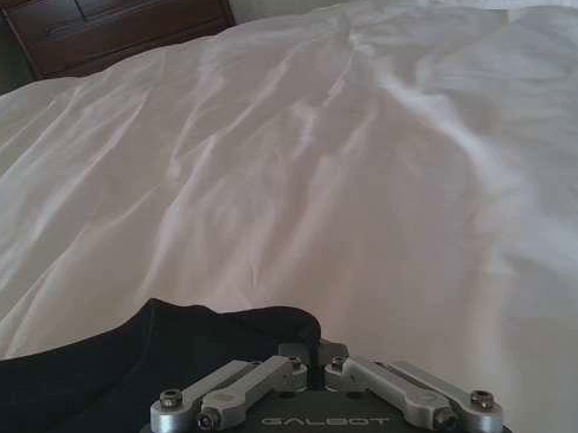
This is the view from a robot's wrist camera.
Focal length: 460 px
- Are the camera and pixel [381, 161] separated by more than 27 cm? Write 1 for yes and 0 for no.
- 1
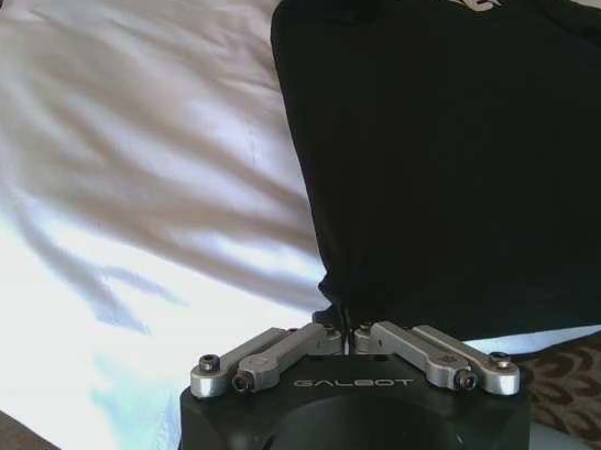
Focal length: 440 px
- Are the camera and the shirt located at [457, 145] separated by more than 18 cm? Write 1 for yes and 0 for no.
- 1
